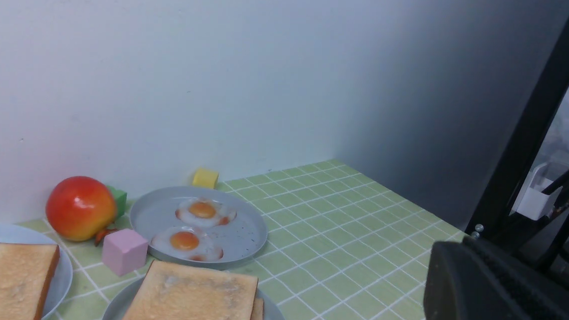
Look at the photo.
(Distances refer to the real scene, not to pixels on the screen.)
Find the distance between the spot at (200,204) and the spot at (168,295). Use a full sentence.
Measured point to point, the spot at (200,204) and the spot at (168,295) are 0.268 m apart.

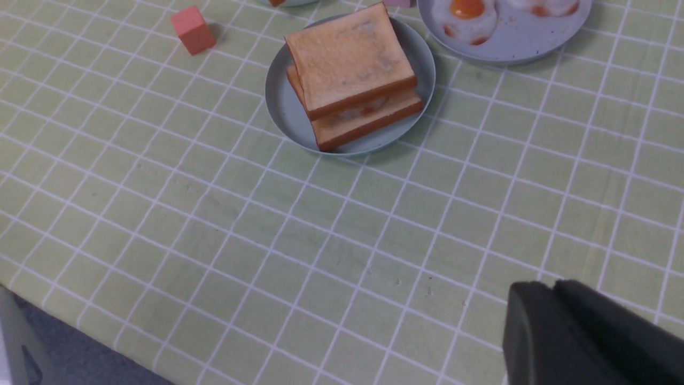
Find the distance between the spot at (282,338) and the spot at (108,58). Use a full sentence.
Measured point to point, the spot at (282,338) and the spot at (108,58) are 0.436 m apart.

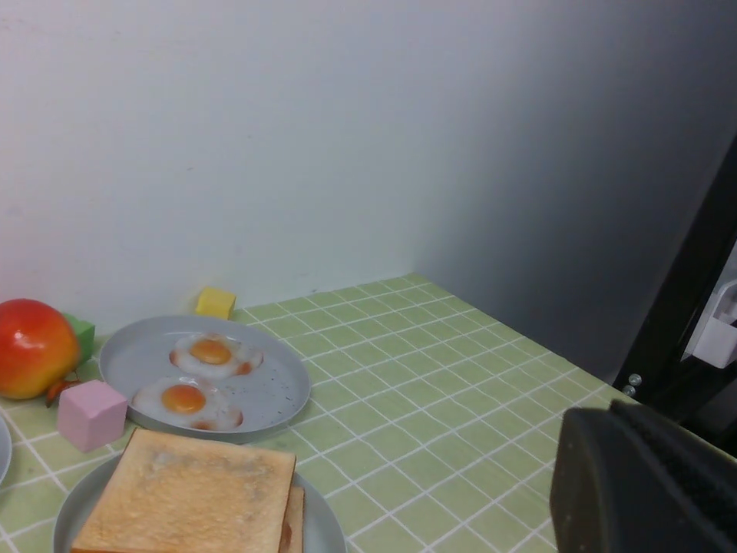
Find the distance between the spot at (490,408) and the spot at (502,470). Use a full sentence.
Measured point to point, the spot at (490,408) and the spot at (502,470) are 0.119 m apart.

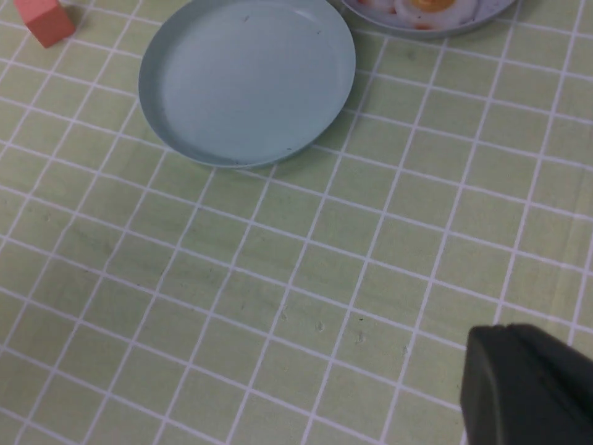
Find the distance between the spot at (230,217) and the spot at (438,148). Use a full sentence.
Measured point to point, the spot at (230,217) and the spot at (438,148) are 0.174 m apart.

